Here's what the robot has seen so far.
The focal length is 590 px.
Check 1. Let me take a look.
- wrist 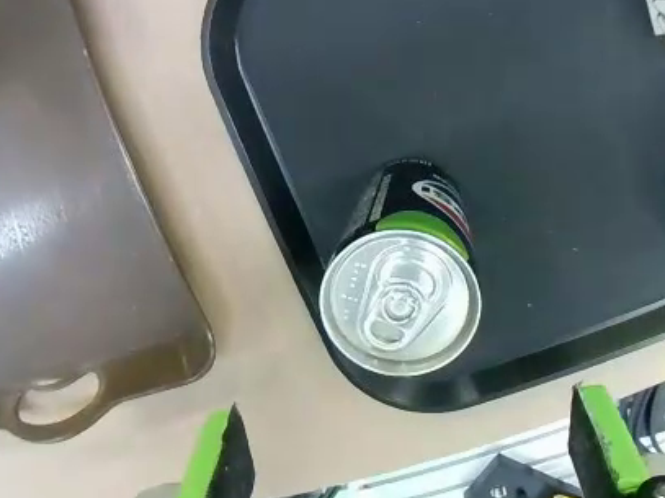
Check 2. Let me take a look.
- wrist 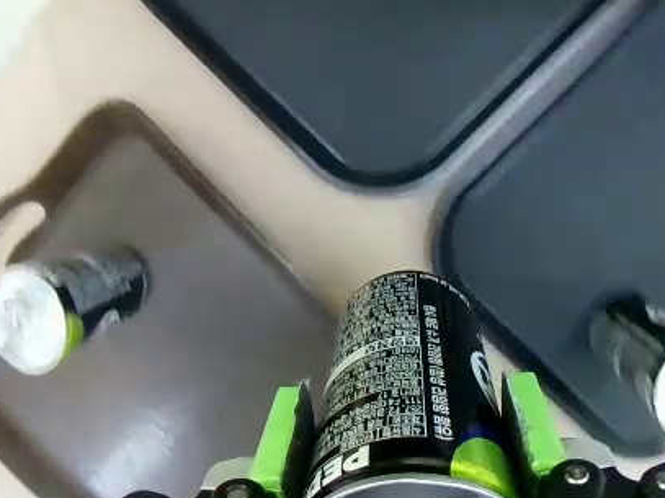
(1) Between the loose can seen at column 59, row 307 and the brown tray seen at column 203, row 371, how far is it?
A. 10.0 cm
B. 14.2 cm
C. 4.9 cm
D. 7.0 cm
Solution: B. 14.2 cm
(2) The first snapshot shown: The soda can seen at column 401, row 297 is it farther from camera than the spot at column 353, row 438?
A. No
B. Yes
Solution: A. No
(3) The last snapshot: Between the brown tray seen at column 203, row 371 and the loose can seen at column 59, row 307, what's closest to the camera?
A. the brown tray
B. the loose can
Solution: B. the loose can
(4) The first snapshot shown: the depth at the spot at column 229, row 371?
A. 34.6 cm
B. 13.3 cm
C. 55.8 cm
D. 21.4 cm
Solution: A. 34.6 cm
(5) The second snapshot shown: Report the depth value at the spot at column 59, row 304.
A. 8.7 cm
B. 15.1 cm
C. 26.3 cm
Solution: C. 26.3 cm
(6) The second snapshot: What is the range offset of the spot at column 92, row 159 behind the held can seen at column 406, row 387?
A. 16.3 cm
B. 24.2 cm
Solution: B. 24.2 cm
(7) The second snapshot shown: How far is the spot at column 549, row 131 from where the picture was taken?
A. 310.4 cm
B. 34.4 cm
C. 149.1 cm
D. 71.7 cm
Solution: B. 34.4 cm
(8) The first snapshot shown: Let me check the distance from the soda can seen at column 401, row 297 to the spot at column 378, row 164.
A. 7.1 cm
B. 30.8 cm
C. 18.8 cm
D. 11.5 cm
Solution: D. 11.5 cm
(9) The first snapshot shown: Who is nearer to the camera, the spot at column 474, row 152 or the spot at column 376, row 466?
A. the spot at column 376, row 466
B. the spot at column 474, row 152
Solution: B. the spot at column 474, row 152
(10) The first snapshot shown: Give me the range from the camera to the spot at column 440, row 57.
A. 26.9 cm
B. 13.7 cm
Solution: A. 26.9 cm
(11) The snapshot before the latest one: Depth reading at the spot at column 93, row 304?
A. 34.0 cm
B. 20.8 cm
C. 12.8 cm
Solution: A. 34.0 cm
